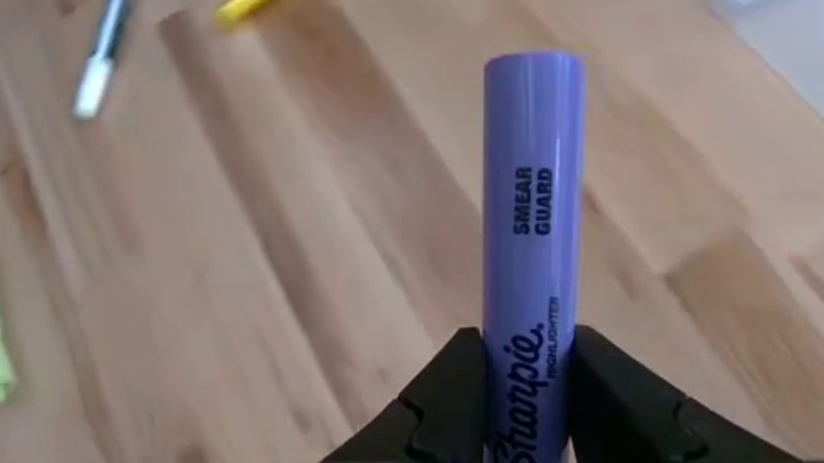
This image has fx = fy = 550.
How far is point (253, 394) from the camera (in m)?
0.222
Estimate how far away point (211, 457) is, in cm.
21.8
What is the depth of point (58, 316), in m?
0.246
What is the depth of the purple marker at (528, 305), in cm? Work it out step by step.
Actual span ≈ 1.5 cm
Edge pixels: (483, 304), (574, 306)
Span in pixels = √((574 - 483)² + (306 - 304)²) = 91 px
Depth = focal length × actual span / span in pixels = 550 × 1.5 / 91 = 9.1 cm
